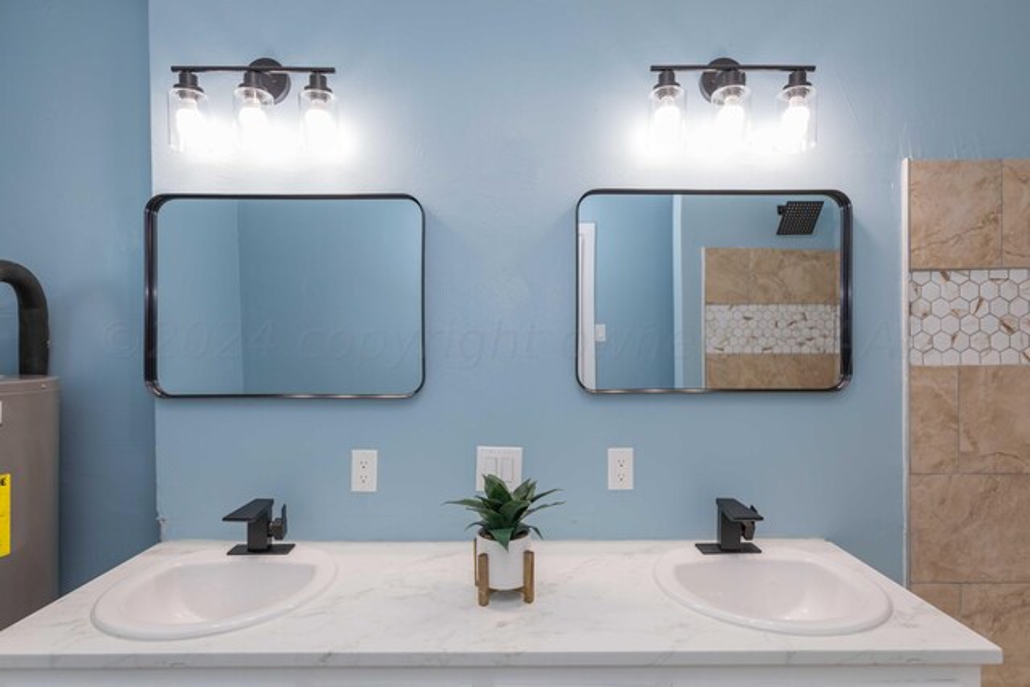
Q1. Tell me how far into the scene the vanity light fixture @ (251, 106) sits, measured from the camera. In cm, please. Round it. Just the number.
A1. 160

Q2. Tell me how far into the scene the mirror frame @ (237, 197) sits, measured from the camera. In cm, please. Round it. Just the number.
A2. 167

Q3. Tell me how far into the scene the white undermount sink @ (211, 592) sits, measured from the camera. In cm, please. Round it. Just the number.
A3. 155

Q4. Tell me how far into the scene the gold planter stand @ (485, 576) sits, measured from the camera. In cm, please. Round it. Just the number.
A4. 134

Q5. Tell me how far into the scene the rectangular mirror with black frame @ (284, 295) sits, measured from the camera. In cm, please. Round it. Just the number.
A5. 167

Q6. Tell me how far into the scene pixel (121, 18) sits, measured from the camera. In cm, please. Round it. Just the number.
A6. 179

